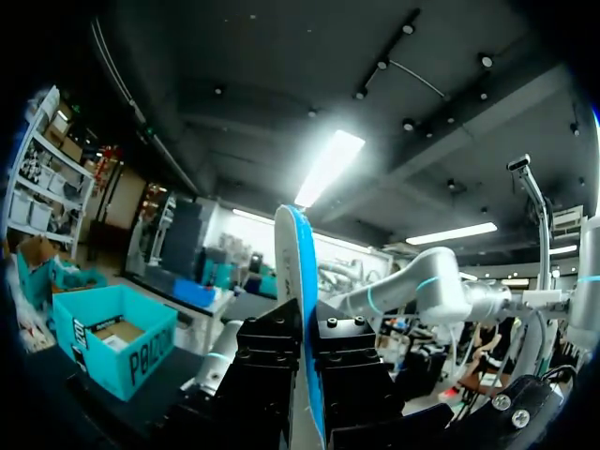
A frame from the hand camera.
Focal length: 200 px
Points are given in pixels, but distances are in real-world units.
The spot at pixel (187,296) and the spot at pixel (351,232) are 3.85 m apart.
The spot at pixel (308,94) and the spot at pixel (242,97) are 0.84 m apart.
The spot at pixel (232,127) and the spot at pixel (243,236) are 2.63 m apart.
